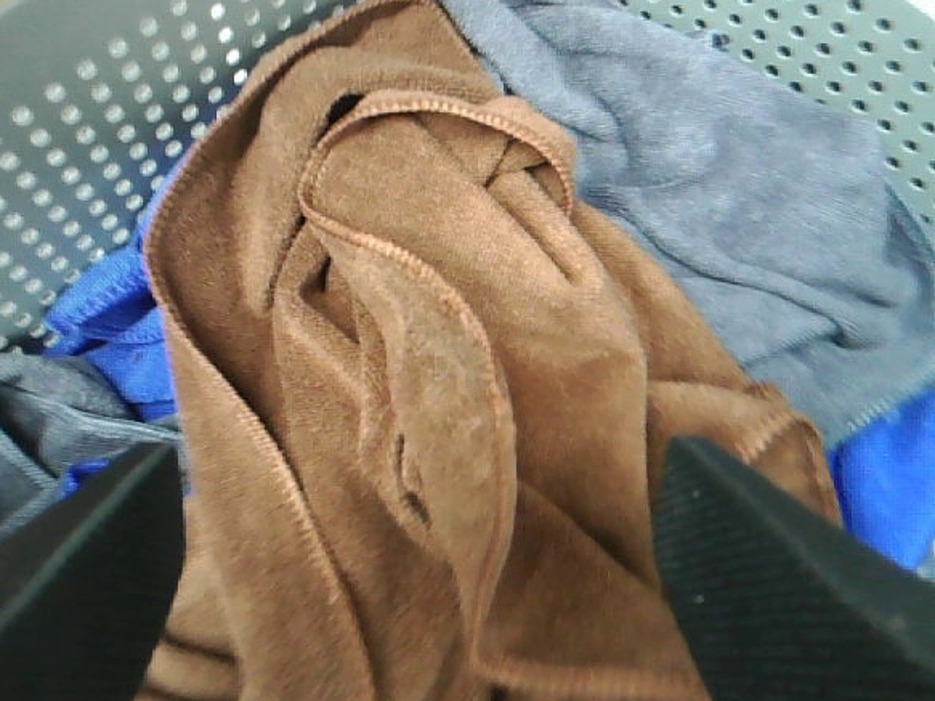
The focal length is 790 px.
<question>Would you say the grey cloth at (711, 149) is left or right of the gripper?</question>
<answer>right</answer>
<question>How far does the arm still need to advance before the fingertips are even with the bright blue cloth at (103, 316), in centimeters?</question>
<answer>around 15.0 centimeters</answer>
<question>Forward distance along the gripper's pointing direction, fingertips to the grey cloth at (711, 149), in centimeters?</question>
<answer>around 18.2 centimeters</answer>
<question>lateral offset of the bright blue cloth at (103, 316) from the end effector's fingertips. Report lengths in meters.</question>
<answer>0.105 meters to the left</answer>
